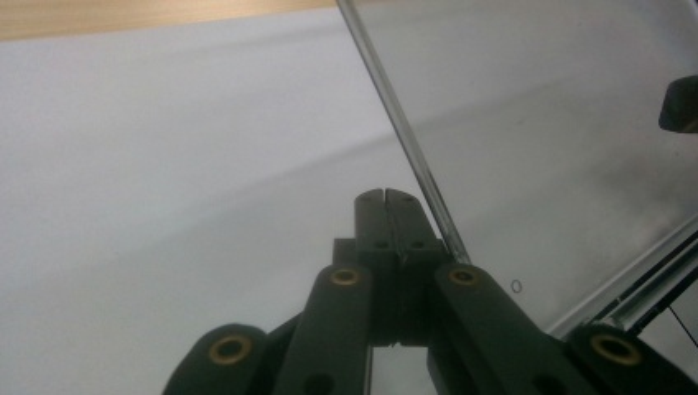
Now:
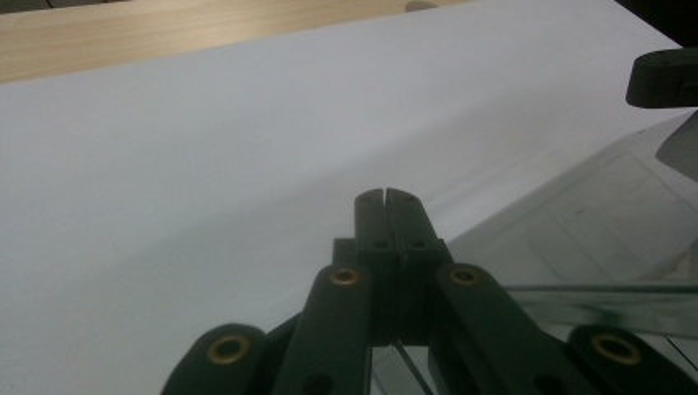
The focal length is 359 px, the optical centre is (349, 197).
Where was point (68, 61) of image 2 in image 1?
[72, 23]
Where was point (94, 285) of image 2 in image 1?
[91, 309]
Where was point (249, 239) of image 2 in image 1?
[286, 255]
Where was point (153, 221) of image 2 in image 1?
[169, 226]
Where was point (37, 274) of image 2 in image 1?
[17, 291]
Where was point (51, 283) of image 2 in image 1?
[36, 305]
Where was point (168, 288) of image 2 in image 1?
[186, 317]
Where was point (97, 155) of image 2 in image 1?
[102, 139]
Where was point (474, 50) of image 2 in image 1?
[535, 40]
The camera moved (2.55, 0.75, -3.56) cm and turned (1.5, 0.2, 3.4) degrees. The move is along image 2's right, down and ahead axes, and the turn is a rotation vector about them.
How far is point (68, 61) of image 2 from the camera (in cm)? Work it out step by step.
In image 1: (72, 23)
Lens distortion: small
With the camera's turn undone = (72, 23) rotated by (-1.5, -0.2, -3.4) degrees = (64, 51)
Disparity in y = 51 - 61 = -10 px
Pixels from centre = 51 - 197 = -146 px
Depth = (focal length × move down - pixels from centre × move ahead) / disparity = (359 × 0.75 - (-146) × (-3.56)) / (-10) = (269.25 - 519.76) / (-10) = -250.51 / (-10) = 25.1 cm
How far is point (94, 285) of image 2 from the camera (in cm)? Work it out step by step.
In image 1: (91, 309)
Lens distortion: small
With the camera's turn undone = (91, 309) rotated by (-1.5, -0.2, -3.4) degrees = (94, 335)
Disparity in y = 335 - 285 = 50 px
Pixels from centre = 335 - 197 = 138 px
Depth = (focal length × move down - pixels from centre × move ahead) / disparity = (359 × 0.75 - 138 × (-3.56)) / 50 = (269.25 - (-491.28)) / 50 = 760.53 / 50 = 15.2 cm
